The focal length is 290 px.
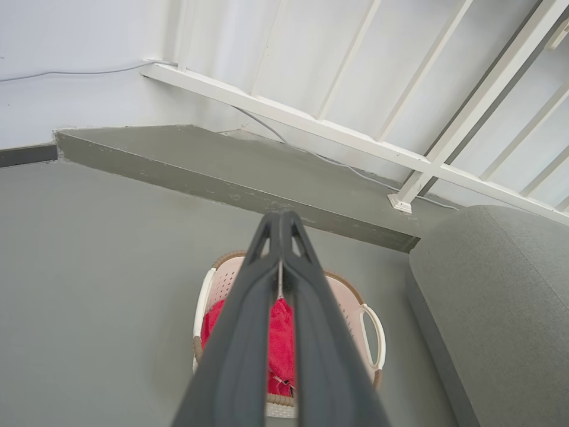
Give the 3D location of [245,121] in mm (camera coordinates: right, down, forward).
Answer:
(-135, -319, 987)

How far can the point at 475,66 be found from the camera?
2.988 feet

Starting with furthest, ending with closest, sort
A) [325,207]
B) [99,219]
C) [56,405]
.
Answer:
[325,207]
[99,219]
[56,405]

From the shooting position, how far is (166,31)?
0.637 meters

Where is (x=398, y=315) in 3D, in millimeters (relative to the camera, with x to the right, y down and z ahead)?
(272, 246, 718)

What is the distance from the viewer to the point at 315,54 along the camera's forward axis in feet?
2.918

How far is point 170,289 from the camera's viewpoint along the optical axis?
54.8 centimetres

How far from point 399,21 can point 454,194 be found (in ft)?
2.193

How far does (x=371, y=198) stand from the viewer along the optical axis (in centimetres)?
95.5

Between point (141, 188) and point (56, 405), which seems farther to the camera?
point (141, 188)

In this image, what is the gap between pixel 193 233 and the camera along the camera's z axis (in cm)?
66.3

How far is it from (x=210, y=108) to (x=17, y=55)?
1.575ft

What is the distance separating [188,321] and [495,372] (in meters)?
0.513

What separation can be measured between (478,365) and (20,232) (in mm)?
850

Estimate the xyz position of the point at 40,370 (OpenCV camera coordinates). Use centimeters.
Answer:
(-34.2, 22.2, 38.2)

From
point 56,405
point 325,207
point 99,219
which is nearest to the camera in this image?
point 56,405

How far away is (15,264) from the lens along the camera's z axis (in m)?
0.464

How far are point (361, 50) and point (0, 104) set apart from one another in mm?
918

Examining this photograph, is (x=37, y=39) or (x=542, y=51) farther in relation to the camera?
(x=542, y=51)

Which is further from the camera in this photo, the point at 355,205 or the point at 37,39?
the point at 355,205

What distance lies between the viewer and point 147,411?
1.322 ft

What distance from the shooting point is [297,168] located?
921mm

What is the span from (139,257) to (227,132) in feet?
1.728
